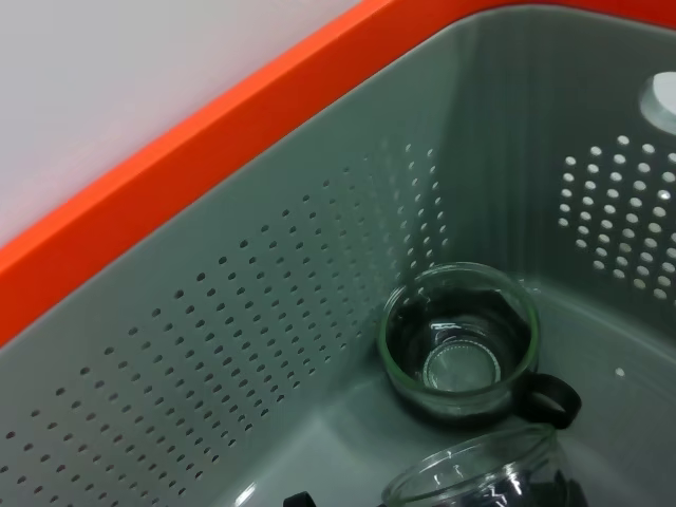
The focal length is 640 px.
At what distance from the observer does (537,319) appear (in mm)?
293

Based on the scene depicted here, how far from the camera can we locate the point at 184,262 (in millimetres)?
221

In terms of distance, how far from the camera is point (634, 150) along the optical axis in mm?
251

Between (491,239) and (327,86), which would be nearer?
(327,86)

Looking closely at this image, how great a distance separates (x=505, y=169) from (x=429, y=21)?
0.088 meters

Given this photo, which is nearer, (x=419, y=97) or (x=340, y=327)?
(x=419, y=97)

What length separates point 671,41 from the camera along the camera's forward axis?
0.211 metres

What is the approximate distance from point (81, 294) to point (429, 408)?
6.39 inches

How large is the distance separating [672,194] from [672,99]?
4.0 centimetres

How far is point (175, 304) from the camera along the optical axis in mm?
229

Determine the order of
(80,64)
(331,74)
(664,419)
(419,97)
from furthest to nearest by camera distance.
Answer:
(664,419), (419,97), (331,74), (80,64)

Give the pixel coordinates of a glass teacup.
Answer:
[459, 343]

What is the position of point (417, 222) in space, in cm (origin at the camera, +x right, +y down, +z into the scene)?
(4.0, -1.6, 29.9)

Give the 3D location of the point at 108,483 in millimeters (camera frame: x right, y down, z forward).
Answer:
(-87, 88, 254)

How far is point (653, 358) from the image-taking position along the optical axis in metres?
0.312

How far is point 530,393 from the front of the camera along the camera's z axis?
0.286 metres

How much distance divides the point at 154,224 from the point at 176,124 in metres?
0.036

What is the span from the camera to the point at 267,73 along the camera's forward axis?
0.210 metres
